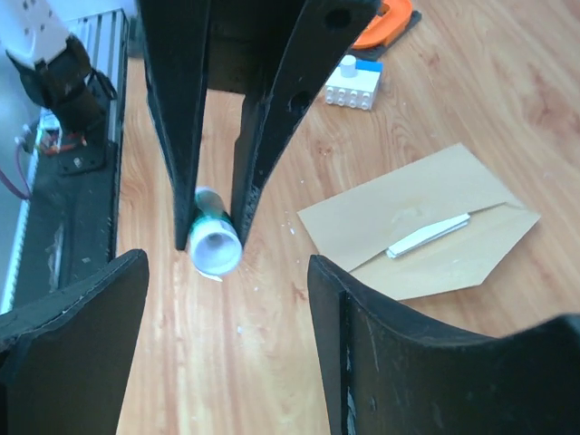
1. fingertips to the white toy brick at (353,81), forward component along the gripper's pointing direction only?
38.2 cm
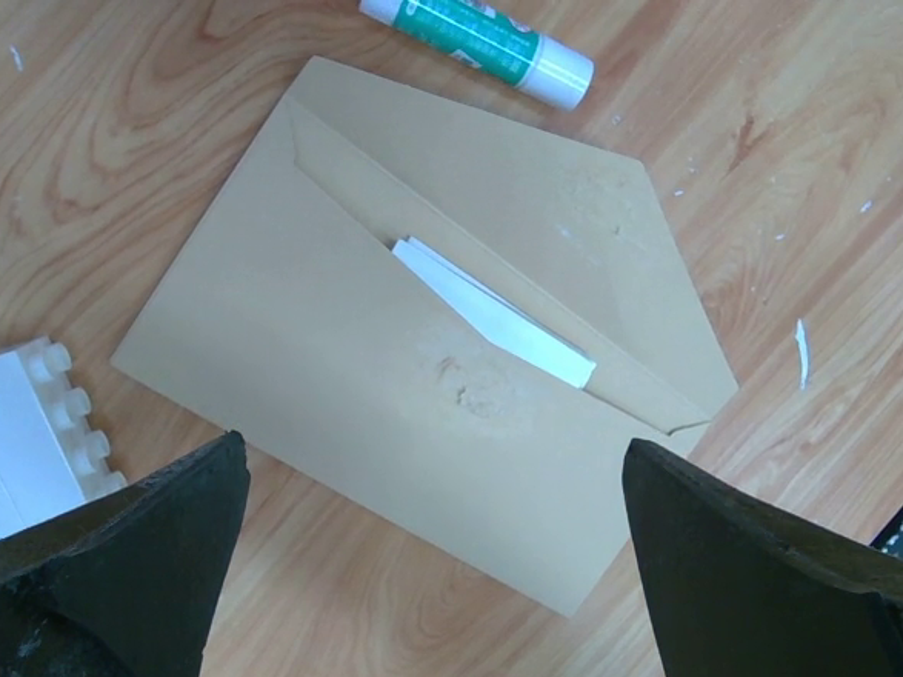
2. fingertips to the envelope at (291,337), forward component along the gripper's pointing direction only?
8.3 cm
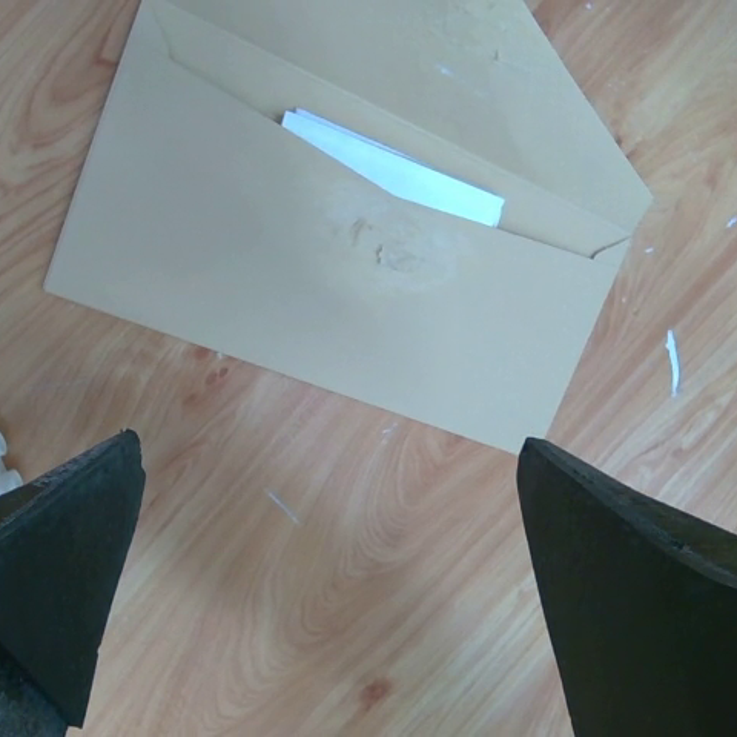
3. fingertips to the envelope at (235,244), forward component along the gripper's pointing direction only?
11.8 cm
